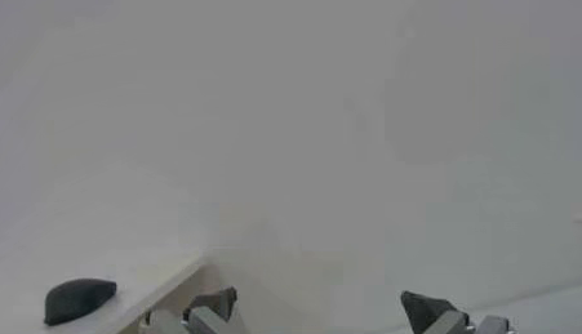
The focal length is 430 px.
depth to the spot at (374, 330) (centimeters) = 67.9
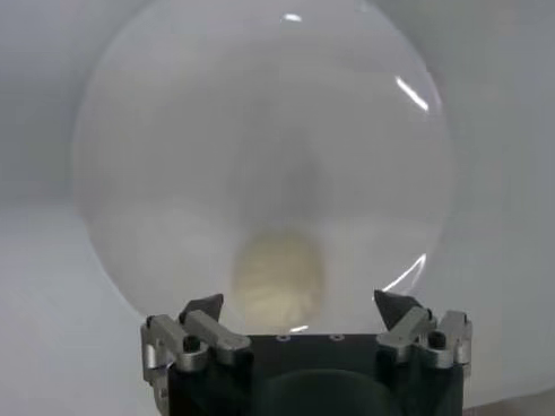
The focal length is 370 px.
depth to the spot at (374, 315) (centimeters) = 34.4
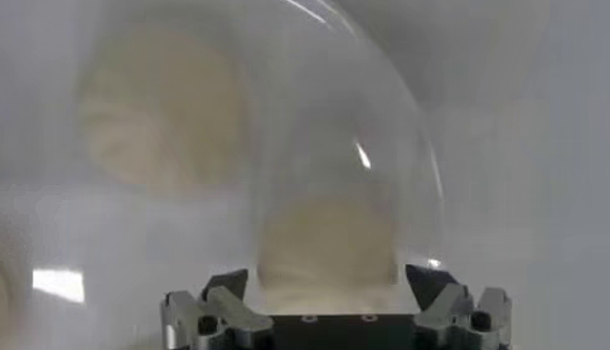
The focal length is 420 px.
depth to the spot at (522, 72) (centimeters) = 27.8
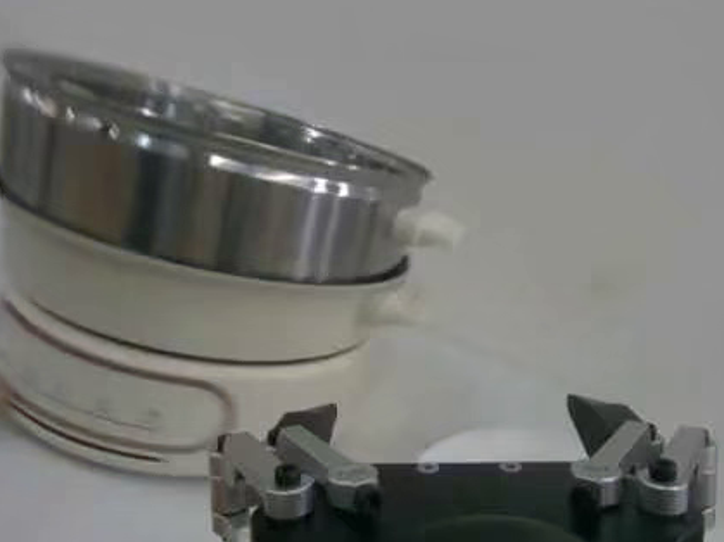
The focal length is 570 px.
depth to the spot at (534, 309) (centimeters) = 67.2
